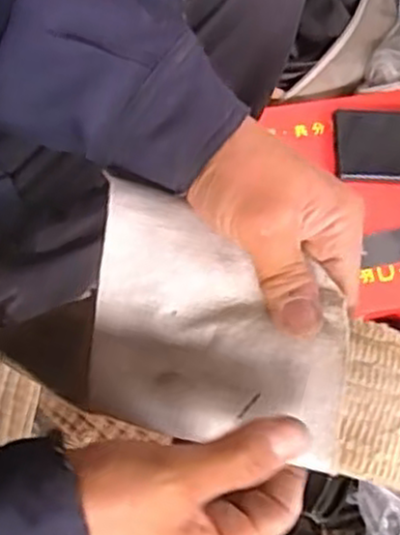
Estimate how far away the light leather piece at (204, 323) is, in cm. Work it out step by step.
Opposite edges: (95, 297), (348, 354)
Real span ≈ 12.4 cm
Span in the image = √((348 − 95)² + (354 − 297)²) = 259 px
Focal length ≈ 740 px
Depth = focal length × real span ÷ span in the image = 740 × 12.4 ÷ 259 = 35.4 cm
